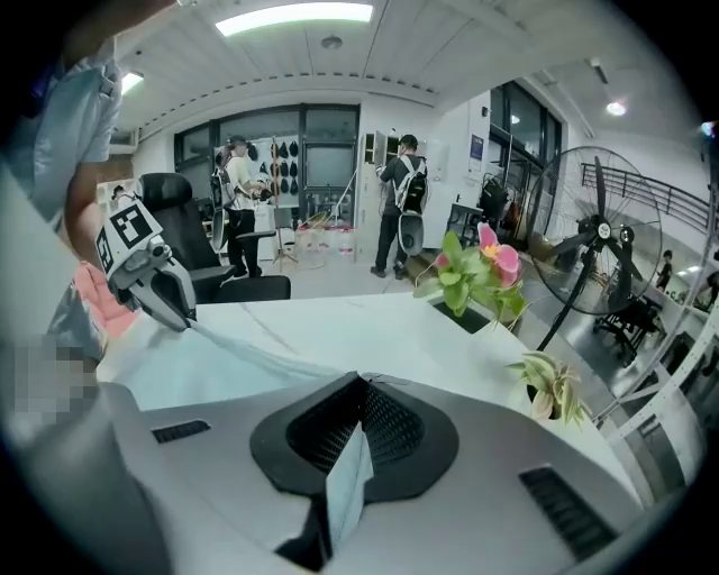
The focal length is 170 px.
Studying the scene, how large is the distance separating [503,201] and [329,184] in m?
3.133

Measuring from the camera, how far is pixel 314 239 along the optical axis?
247.6 centimetres

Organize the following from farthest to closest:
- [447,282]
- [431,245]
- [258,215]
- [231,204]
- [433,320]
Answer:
[431,245] → [258,215] → [231,204] → [433,320] → [447,282]

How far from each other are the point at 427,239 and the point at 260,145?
3.216 metres

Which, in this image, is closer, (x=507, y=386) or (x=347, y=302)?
(x=507, y=386)

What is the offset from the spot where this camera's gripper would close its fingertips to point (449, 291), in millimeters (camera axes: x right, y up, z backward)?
(91, 53, -44)

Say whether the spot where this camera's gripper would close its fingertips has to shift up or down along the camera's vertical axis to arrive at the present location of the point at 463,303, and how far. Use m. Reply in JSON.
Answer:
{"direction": "up", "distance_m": 0.041}

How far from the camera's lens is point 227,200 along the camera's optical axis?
1.470 m

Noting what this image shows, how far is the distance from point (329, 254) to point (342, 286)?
887 mm

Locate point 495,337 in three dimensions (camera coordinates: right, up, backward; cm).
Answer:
(21.5, -7.4, -22.4)

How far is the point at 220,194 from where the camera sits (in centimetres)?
140.7

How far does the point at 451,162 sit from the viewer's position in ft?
7.338

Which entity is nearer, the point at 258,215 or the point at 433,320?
the point at 433,320

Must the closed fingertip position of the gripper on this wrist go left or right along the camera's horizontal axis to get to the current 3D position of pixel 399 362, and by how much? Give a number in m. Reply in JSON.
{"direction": "right", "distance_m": 0.053}

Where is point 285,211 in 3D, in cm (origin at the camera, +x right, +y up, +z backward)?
(-130.3, 138.7, -266.0)

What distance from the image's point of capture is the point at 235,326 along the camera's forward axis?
216 millimetres

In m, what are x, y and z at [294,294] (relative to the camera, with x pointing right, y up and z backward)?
(-0.690, -0.038, -1.711)

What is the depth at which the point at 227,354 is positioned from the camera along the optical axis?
0.173 metres

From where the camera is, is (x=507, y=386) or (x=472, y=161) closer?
(x=507, y=386)

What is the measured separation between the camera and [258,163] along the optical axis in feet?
7.293

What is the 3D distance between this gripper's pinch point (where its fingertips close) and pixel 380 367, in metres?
0.089

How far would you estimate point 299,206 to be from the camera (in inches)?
104.22

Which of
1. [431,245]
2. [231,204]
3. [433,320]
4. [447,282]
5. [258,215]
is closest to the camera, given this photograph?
[447,282]

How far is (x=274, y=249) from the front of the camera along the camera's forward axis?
2.398 m

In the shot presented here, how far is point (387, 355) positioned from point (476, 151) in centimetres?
384.0

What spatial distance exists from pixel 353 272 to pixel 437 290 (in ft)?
6.851

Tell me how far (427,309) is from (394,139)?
255.8 centimetres
